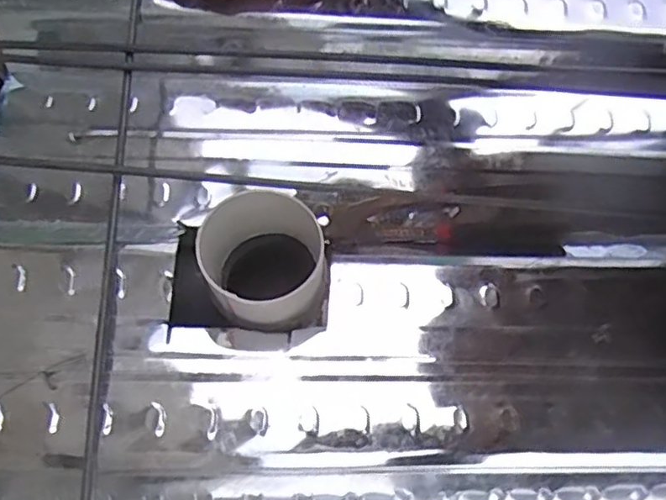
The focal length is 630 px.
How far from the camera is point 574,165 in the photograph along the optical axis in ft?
1.860

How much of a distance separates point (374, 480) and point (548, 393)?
14.1cm

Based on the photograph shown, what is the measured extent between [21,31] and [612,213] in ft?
1.772

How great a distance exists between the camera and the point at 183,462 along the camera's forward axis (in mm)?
430

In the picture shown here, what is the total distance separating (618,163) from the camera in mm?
568

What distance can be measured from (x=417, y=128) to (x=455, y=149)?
0.039 meters

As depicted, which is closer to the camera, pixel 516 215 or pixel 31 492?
pixel 31 492

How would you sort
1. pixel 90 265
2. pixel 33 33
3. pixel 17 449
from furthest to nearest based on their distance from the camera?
1. pixel 33 33
2. pixel 90 265
3. pixel 17 449

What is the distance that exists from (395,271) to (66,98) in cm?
33.2

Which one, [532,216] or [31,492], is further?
[532,216]

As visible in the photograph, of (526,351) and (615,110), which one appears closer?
(526,351)

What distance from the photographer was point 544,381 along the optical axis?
1.504 ft

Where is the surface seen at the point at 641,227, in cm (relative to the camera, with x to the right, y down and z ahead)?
(27.6, -2.0, 55.2)

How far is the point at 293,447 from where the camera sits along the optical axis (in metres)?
0.434

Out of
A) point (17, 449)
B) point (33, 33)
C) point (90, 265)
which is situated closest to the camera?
point (17, 449)

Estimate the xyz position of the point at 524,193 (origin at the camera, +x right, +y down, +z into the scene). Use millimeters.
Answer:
(170, -50, 553)

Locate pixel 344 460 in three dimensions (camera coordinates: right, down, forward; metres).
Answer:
(0.008, 0.146, 0.435)

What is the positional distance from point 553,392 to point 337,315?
0.555 ft

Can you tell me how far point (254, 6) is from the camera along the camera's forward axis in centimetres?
54.2

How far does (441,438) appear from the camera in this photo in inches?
17.32

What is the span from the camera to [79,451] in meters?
0.431

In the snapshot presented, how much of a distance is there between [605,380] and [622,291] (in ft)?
0.249

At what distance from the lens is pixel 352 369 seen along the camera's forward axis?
46.4 centimetres
